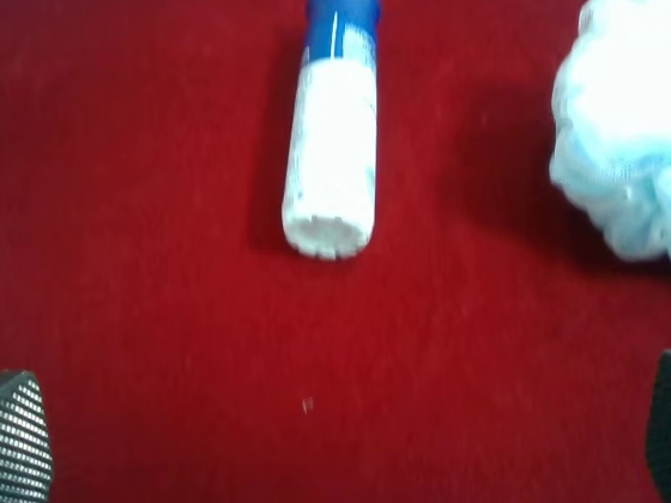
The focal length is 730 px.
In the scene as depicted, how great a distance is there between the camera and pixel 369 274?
407 mm

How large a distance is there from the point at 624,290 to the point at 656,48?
131mm

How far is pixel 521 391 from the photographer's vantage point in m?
0.38

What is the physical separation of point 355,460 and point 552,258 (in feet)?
0.53

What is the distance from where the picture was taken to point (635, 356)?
39.3 cm

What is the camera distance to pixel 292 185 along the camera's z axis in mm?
389

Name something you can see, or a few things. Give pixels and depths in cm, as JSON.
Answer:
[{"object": "loofah", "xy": [640, 121], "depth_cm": 35.3}, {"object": "bottle", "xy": [331, 127], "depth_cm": 39.8}]

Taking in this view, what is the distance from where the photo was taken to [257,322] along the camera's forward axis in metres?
0.39

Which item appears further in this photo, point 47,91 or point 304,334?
point 47,91

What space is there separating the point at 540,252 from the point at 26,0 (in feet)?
1.24

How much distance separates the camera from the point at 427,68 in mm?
487

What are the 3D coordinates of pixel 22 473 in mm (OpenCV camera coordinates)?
(-47, 33, 109)

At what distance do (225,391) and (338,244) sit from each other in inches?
3.84

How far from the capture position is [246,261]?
408 millimetres

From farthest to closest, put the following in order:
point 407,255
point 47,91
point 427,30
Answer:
1. point 427,30
2. point 47,91
3. point 407,255

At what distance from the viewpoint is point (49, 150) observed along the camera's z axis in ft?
1.44

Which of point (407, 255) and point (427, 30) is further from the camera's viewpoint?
point (427, 30)

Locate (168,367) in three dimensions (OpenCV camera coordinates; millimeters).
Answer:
(-86, 59, 375)
